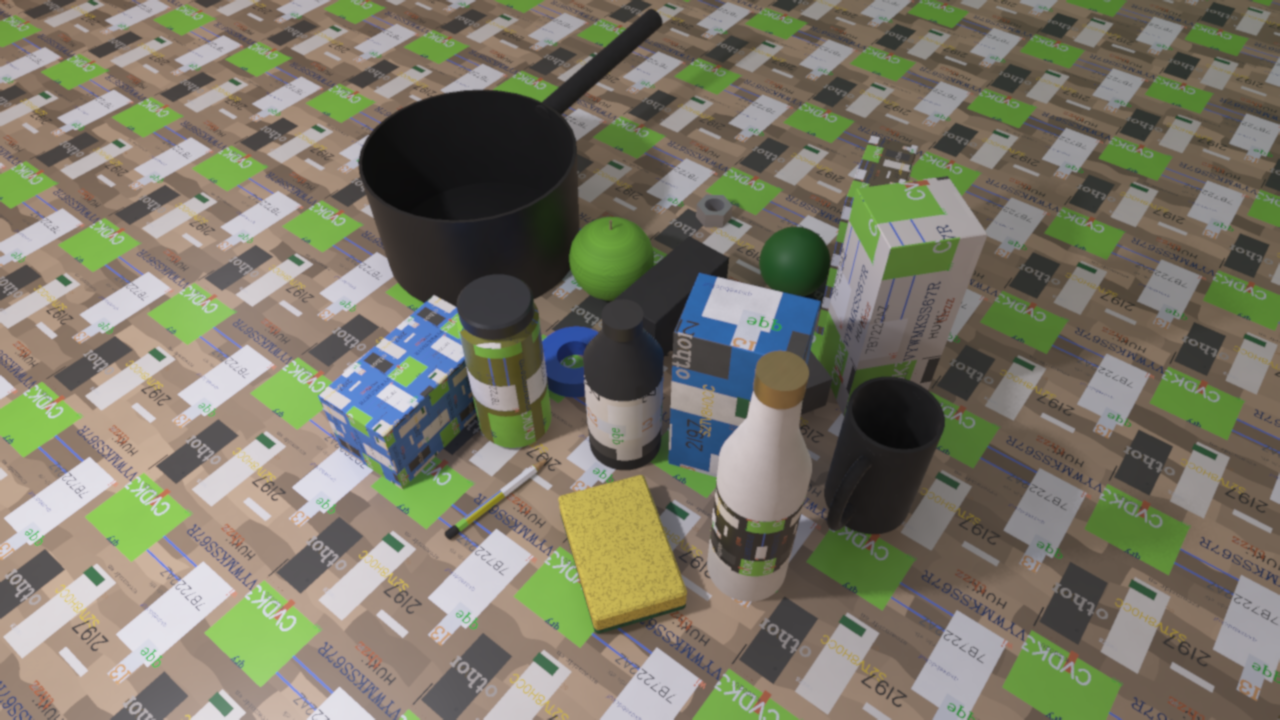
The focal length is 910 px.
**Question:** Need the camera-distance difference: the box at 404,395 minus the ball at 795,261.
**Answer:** -12.3 cm

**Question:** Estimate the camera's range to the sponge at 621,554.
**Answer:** 67.2 cm

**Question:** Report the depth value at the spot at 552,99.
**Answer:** 89.3 cm

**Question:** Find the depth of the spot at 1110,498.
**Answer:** 73.3 cm

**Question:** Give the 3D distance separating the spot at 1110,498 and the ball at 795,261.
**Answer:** 32.5 cm

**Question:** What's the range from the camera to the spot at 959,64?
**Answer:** 114.4 cm

